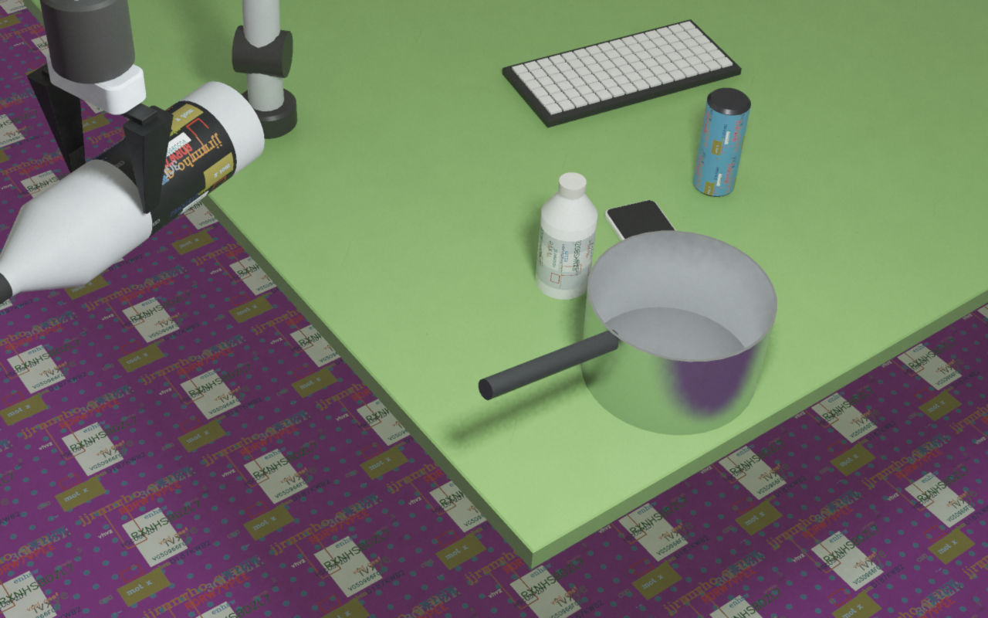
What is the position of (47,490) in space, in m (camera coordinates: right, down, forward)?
(-0.767, 0.312, 2.620)

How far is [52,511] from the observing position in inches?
101.89

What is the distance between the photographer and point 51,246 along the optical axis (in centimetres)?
132.1

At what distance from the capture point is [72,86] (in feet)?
4.272

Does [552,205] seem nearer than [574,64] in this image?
Yes

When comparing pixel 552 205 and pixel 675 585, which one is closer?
pixel 552 205

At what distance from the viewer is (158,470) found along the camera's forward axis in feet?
8.735

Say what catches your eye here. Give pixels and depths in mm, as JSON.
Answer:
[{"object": "can", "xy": [721, 141], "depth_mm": 1836}, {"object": "pot", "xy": [671, 318], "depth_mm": 1734}]

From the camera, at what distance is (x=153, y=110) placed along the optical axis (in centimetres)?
130.2

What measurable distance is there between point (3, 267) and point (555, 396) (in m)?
0.605

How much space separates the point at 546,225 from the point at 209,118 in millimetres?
424

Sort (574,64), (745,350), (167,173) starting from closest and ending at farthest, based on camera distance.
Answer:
(167,173), (745,350), (574,64)

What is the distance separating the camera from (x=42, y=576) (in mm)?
2492

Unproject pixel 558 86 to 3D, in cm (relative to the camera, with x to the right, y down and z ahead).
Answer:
(8.6, -29.5, 202.8)

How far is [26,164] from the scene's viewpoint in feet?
10.649

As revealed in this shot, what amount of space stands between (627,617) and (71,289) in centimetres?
127.4

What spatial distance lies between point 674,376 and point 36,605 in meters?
1.352

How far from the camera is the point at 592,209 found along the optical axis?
1695mm
